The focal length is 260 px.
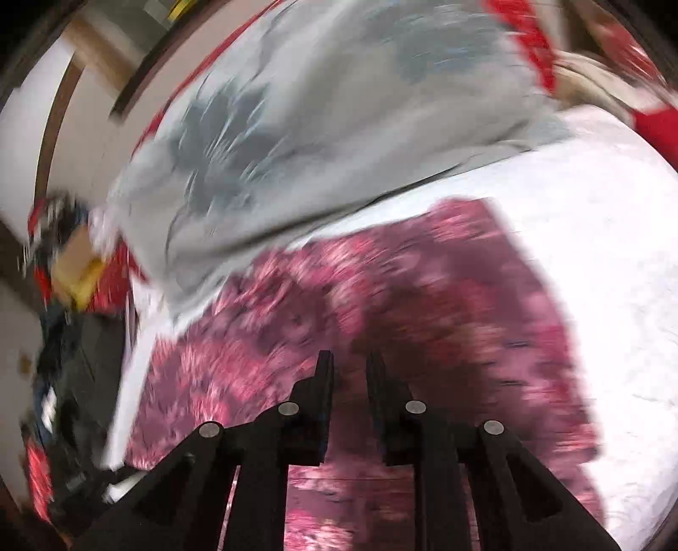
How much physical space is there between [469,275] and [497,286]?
0.77 inches

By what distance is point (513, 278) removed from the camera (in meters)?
0.13

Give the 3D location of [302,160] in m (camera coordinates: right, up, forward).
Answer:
(-0.038, 0.121, 0.223)

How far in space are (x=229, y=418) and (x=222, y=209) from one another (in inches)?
8.59

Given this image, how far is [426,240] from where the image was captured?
176mm

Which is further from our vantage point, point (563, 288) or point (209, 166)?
point (209, 166)

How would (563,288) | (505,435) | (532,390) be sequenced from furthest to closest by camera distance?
1. (563,288)
2. (532,390)
3. (505,435)

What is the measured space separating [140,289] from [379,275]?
682 millimetres

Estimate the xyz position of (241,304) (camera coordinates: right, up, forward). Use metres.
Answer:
(-0.105, -0.016, 0.255)

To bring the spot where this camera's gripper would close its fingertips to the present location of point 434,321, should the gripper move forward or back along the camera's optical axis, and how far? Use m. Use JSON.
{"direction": "forward", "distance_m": 0.023}

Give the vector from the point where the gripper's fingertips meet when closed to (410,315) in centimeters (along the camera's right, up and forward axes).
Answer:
(4.2, 1.9, 3.5)

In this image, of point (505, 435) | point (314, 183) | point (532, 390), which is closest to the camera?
point (505, 435)

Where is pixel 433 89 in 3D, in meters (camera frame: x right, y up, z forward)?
(0.078, 0.171, 0.166)

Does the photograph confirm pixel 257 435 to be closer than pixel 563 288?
Yes

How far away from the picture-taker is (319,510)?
119 mm

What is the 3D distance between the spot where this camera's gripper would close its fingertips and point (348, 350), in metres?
0.05

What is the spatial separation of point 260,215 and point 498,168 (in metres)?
0.25

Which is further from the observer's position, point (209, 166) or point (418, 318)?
point (209, 166)

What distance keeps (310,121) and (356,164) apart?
2.35 inches

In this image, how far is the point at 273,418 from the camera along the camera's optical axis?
0.07m

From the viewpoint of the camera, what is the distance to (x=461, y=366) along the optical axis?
12.9cm

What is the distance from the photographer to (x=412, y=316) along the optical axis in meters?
0.16

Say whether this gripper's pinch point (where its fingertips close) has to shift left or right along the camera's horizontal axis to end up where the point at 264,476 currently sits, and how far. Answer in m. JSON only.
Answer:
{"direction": "left", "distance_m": 0.021}

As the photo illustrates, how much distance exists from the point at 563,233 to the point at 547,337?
0.09 m

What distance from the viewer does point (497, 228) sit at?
0.497 ft

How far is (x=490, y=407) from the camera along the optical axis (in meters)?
0.11

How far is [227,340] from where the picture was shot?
0.784 feet
